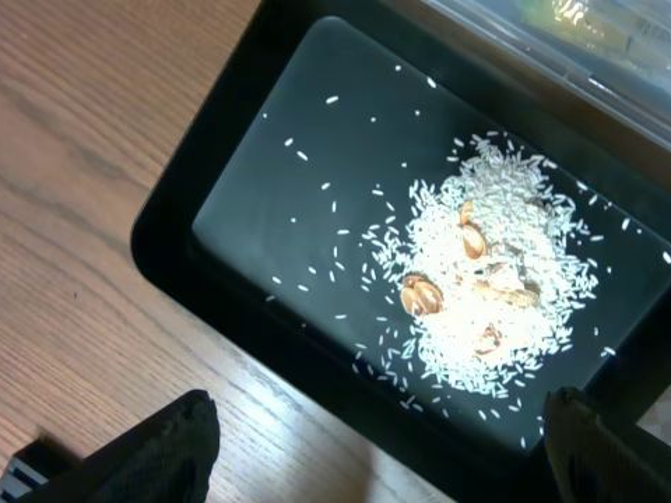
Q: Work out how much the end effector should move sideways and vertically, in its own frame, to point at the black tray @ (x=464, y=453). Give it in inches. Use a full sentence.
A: To line the gripper up with the black tray @ (x=464, y=453) in its own frame, it should move 2.1 inches right and 6.2 inches down.
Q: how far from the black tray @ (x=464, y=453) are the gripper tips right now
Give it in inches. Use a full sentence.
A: The straight-line distance between the gripper tips and the black tray @ (x=464, y=453) is 8.2 inches.
